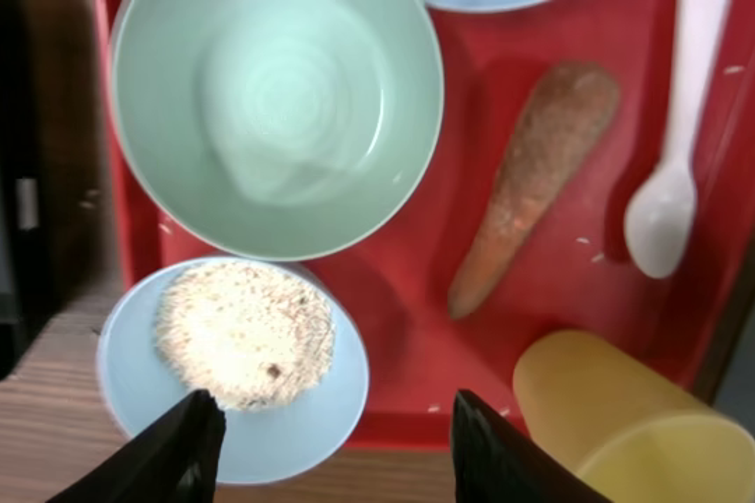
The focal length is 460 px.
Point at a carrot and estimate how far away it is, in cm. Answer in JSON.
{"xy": [564, 120], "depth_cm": 17.9}
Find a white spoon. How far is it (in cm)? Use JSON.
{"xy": [660, 211], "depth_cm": 21.5}
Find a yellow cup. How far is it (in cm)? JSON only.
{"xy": [657, 452], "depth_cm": 18.1}
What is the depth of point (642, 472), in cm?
18.8
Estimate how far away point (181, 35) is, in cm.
18.3
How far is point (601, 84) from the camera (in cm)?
17.4
